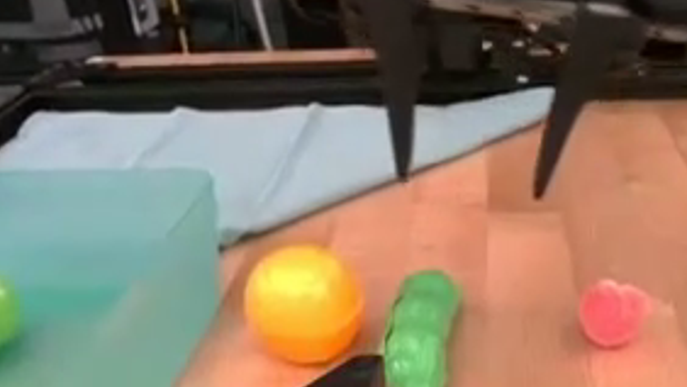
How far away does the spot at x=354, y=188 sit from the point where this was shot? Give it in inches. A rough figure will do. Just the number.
21
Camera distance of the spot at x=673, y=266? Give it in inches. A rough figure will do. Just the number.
16
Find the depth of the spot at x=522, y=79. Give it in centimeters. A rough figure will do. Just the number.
66
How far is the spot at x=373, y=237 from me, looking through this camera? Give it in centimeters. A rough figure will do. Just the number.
48
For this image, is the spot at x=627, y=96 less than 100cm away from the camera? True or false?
true
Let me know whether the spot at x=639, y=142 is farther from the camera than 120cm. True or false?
false
